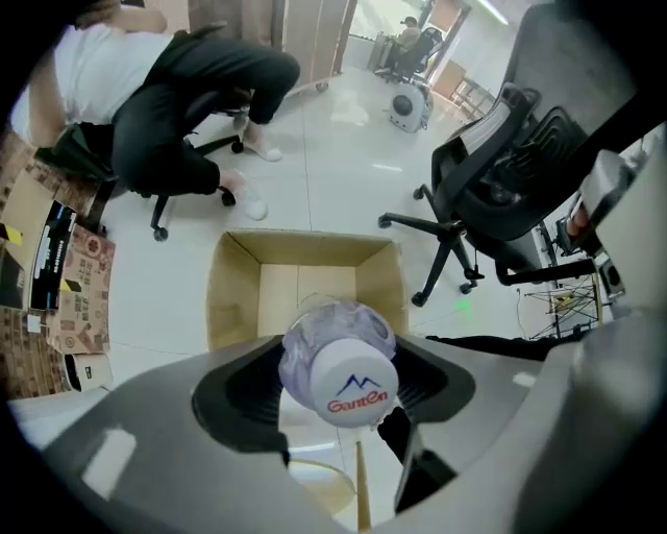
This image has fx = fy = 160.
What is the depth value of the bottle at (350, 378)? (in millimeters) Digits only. 67
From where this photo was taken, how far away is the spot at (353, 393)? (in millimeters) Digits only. 67
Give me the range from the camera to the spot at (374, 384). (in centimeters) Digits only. 6.7
